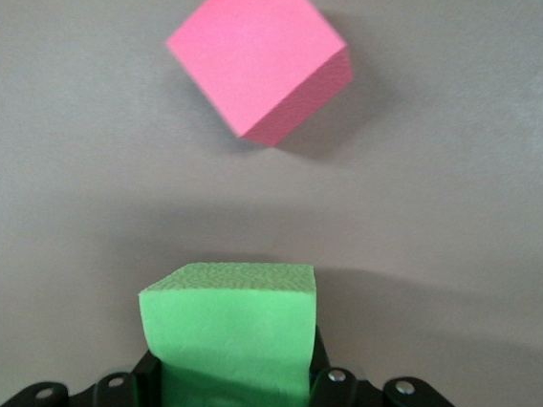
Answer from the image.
Q1. Is the distance from the camera to pixel (471, 241) greater than the distance to pixel (64, 239)? Return a boolean.
A1. False

Q2. What's the depth of pixel (302, 4) in this frame?
A2. 15.4 cm

Q3. Distance of pixel (71, 152) from the lens?
A3. 26.2 cm

Q4. Pixel (466, 156) is it farther from camera than pixel (35, 96)? Return a boolean.
A4. False

Q5. Let me know the depth of pixel (29, 7).
A5. 25.8 cm

Q6. Q: distance between pixel (302, 4) and pixel (29, 7)?
A6. 22.0 cm

